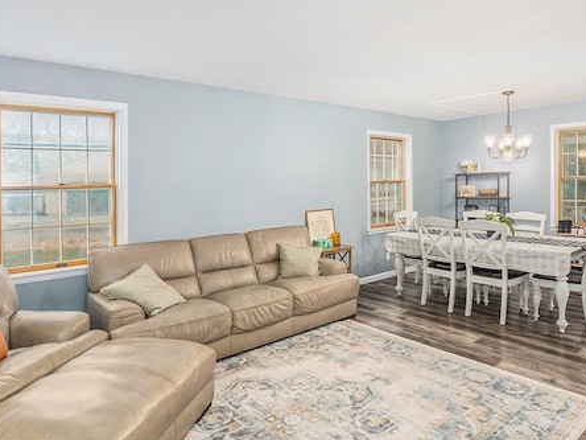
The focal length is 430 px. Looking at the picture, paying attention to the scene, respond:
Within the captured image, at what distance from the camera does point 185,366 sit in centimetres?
250

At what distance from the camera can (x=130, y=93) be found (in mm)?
4133

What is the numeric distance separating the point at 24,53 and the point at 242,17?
1935mm

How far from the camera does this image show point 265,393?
3.01m

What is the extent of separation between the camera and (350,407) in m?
2.77

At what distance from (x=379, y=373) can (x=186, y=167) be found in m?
2.71

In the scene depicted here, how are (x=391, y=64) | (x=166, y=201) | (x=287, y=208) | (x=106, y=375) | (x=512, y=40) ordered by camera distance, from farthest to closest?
(x=287, y=208), (x=166, y=201), (x=391, y=64), (x=512, y=40), (x=106, y=375)

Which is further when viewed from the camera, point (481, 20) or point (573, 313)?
point (573, 313)

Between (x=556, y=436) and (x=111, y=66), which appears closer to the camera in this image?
(x=556, y=436)

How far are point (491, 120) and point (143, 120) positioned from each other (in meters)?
5.07

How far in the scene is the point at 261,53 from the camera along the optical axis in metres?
3.46

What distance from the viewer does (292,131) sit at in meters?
5.28

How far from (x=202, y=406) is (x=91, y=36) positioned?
8.51 ft

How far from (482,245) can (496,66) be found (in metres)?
1.74

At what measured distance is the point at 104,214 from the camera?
13.9ft

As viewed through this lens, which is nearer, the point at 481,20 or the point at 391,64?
the point at 481,20

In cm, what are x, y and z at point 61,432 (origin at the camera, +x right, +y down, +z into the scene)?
(-92, 85, 186)

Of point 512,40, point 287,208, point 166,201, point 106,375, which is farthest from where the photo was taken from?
point 287,208

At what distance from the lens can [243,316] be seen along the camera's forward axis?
362 centimetres

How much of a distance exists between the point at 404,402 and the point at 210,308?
1614 millimetres

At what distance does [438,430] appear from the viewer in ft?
8.14

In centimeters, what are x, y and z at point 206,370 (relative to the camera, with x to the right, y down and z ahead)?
(-50, 89, 267)

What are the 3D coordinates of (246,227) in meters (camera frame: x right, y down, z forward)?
(-0.52, 0.08, 4.96)
